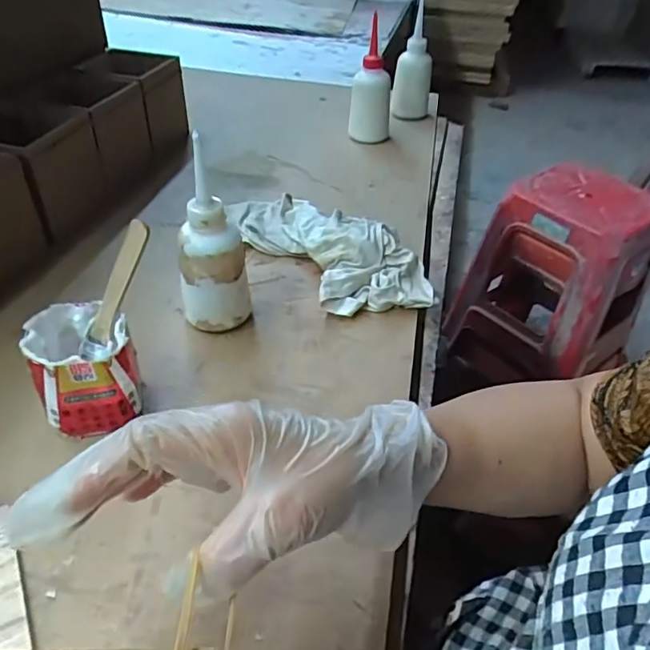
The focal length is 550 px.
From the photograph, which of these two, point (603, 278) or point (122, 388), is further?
point (603, 278)

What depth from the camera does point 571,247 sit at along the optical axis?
1122 mm

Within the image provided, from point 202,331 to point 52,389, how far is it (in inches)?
6.06

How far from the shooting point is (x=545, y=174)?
1.285 metres

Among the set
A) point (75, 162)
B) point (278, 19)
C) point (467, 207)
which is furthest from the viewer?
point (467, 207)

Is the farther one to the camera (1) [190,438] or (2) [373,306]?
(2) [373,306]

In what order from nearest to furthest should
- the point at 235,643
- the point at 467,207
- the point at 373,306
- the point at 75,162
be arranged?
the point at 235,643, the point at 373,306, the point at 75,162, the point at 467,207

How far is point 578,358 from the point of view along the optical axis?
1208 millimetres

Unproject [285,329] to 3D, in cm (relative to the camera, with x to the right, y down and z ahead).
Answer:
(-3.7, 0.4, 51.7)

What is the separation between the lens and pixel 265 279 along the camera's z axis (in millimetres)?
569

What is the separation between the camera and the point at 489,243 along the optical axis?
1285 millimetres

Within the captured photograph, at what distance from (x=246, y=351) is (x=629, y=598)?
13.92 inches

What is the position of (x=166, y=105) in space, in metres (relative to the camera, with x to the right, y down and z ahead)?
(-0.215, -0.298, 0.742)

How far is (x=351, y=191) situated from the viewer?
2.412 ft

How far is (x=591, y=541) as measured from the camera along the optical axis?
0.228 metres

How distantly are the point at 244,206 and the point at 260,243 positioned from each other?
0.216ft

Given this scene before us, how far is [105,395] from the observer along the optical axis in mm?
388

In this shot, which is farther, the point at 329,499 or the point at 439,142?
the point at 439,142

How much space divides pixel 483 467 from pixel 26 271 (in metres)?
0.477

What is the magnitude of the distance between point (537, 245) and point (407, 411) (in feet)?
3.254

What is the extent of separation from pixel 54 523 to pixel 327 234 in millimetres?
395

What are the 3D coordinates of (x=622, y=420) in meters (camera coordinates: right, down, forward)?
(0.160, 0.052, 0.295)

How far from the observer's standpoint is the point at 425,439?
0.289 meters
